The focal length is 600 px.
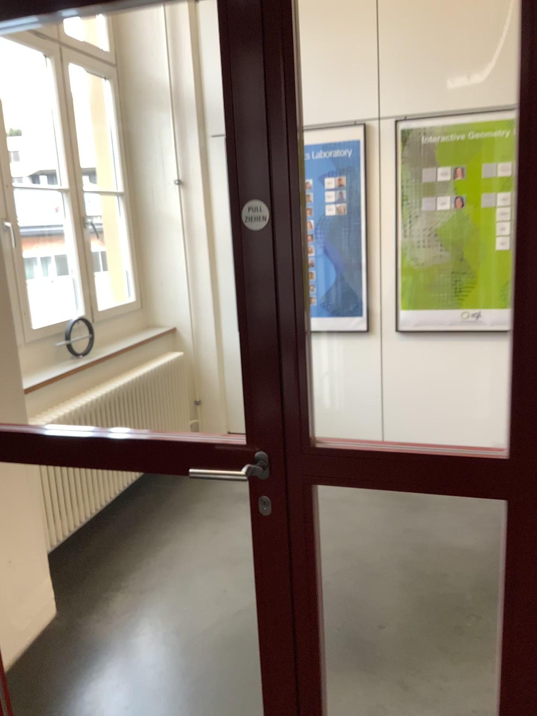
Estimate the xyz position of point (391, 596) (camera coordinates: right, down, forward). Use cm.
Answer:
(53, 104, 255)

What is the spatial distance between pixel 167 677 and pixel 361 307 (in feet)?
8.21

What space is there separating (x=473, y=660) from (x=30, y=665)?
5.38 ft

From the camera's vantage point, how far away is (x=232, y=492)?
365 centimetres

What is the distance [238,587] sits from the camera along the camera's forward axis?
2.67 m

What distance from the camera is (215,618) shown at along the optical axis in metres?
2.47

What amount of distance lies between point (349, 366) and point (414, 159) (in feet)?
4.52

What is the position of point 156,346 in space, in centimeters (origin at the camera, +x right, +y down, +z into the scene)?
(-77, -2, 418)

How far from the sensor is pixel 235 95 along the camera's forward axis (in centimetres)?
122

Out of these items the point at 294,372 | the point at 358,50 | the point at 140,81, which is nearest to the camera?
the point at 294,372

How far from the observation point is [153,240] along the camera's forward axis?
426cm

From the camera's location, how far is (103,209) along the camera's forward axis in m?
4.25

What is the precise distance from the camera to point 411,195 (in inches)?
146

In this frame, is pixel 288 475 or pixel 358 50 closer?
pixel 288 475

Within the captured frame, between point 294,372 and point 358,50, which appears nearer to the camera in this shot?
point 294,372

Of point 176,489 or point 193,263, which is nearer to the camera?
point 176,489

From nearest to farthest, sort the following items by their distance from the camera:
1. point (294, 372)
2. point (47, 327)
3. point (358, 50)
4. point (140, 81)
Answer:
point (294, 372), point (47, 327), point (358, 50), point (140, 81)

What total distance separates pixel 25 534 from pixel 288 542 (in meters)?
1.36

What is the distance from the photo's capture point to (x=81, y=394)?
127 inches

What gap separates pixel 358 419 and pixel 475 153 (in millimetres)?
1844

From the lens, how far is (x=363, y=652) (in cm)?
223

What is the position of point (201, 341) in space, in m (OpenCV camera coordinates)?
(-0.48, -0.06, 4.33)

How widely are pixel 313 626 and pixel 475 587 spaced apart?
1.38m
